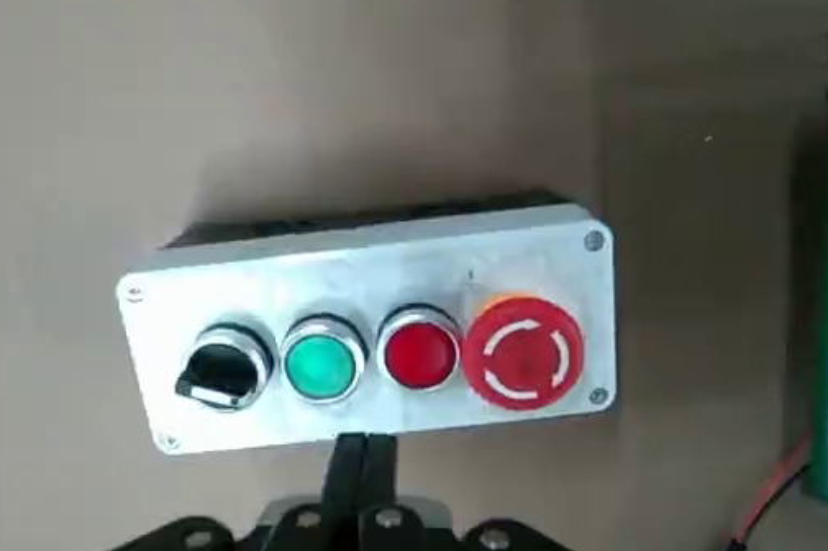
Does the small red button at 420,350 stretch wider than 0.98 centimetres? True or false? true
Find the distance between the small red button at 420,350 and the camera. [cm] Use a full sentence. In this image, the depth of the small red button at 420,350 is roughly 21 centimetres.
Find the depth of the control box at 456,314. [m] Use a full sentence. From where the picture was taken, the control box at 456,314 is about 0.22 metres away.
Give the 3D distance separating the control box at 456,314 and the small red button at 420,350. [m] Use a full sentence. Measured point to point, the control box at 456,314 and the small red button at 420,350 are 0.02 metres apart.
